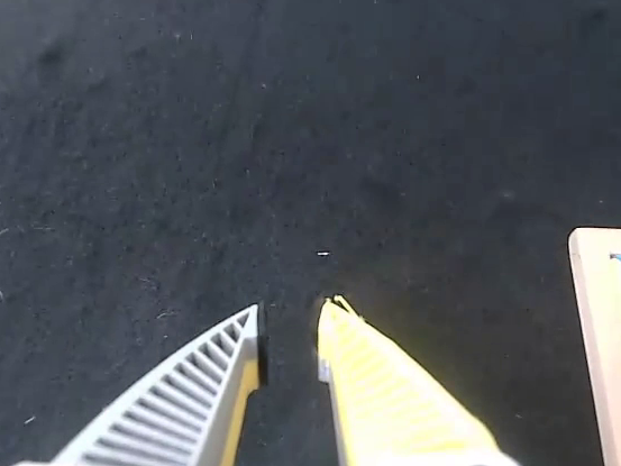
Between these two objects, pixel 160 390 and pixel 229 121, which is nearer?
pixel 160 390

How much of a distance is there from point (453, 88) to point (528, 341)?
0.112 m

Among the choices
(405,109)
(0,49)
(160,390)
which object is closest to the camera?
(160,390)

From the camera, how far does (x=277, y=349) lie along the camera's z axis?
0.176 m

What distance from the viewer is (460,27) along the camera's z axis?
242 mm

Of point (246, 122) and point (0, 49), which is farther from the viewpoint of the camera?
point (0, 49)

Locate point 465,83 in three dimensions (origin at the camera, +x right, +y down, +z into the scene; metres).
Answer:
(0.067, -0.065, 0.226)

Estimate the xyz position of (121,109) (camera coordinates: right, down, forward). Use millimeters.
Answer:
(-86, -56, 231)

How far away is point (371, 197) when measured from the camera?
0.203 meters

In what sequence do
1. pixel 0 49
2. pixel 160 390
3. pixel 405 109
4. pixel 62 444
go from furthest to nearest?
pixel 0 49, pixel 405 109, pixel 62 444, pixel 160 390

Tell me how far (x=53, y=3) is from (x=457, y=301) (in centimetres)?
25.3

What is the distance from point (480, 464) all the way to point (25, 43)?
0.278 m

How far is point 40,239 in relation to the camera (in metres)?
0.202

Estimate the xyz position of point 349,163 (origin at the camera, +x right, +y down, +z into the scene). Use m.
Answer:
(0.016, -0.029, 0.210)

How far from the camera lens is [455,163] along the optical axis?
20.8 centimetres

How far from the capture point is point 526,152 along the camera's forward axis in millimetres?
208

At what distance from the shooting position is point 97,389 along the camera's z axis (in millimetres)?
174

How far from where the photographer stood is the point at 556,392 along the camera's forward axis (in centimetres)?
16.6

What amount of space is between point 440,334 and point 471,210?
51 millimetres

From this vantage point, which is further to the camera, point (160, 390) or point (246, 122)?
point (246, 122)

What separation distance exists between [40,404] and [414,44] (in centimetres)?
21.3

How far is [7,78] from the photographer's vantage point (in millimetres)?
244
